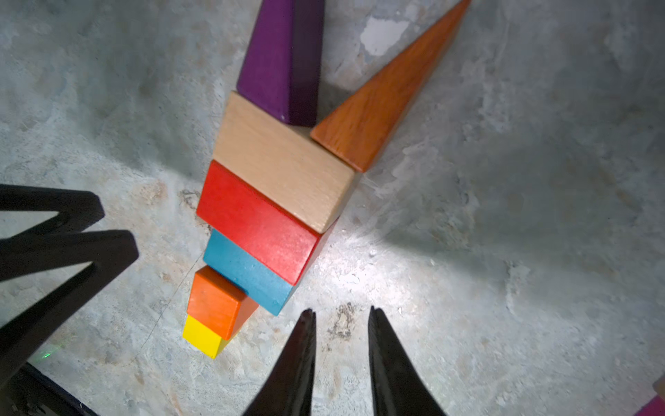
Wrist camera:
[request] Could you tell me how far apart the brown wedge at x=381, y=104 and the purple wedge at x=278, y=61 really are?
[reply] 4.0 centimetres.
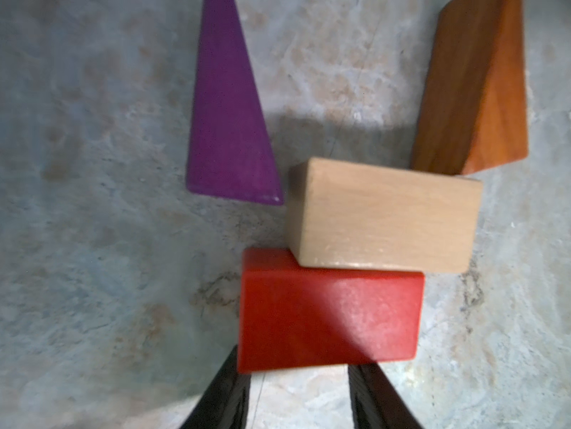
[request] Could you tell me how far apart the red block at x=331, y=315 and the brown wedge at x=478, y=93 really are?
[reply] 7.9 centimetres.
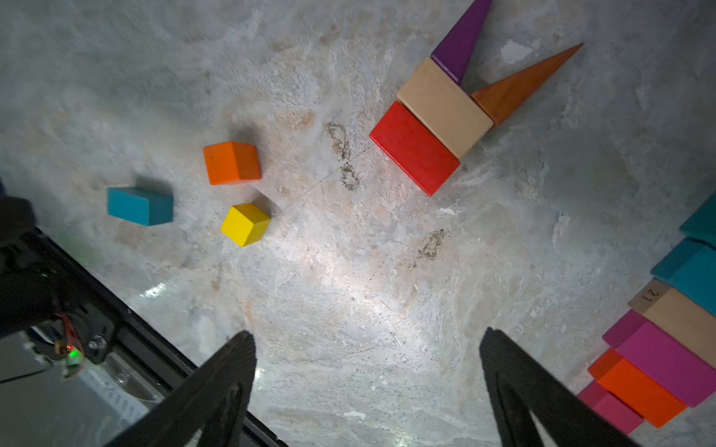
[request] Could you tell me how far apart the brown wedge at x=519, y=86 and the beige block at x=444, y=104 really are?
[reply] 4.5 centimetres.
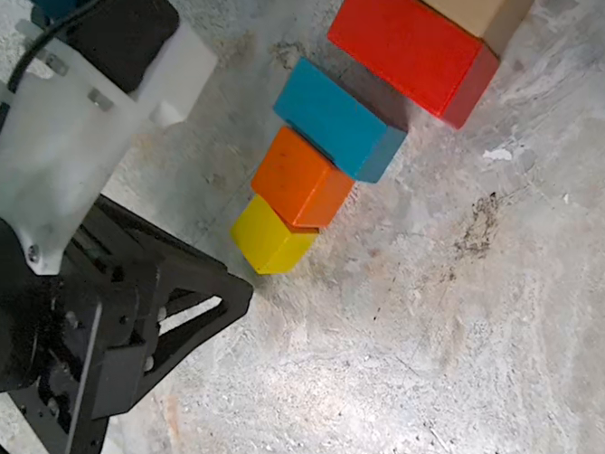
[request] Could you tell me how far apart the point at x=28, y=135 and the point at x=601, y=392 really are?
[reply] 21.9 centimetres.
